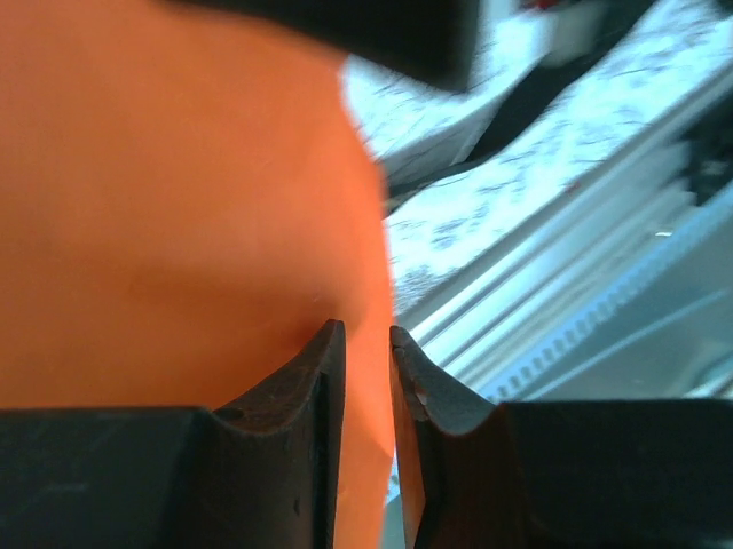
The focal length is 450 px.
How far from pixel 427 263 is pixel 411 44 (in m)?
0.162

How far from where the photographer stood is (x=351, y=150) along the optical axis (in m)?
0.185

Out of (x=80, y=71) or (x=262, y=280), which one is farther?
(x=262, y=280)

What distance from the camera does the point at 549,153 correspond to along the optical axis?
0.240 metres

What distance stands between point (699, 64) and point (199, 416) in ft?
1.109

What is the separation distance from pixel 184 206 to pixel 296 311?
6.2 centimetres

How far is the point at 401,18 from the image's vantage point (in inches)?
3.22

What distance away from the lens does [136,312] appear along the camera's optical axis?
0.551ft

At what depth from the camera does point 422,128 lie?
0.198 m

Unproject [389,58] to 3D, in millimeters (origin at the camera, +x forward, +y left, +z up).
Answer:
(84, -5, 41)

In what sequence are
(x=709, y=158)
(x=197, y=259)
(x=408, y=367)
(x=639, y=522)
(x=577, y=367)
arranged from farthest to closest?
(x=577, y=367) → (x=709, y=158) → (x=197, y=259) → (x=408, y=367) → (x=639, y=522)

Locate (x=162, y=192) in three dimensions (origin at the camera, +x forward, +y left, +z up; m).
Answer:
(0.159, 0.071, 0.030)

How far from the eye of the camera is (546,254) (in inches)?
11.01

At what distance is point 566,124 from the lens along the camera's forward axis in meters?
0.236

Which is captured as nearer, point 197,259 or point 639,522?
point 639,522

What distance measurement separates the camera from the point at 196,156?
0.160 metres

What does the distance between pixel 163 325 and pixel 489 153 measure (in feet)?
0.552
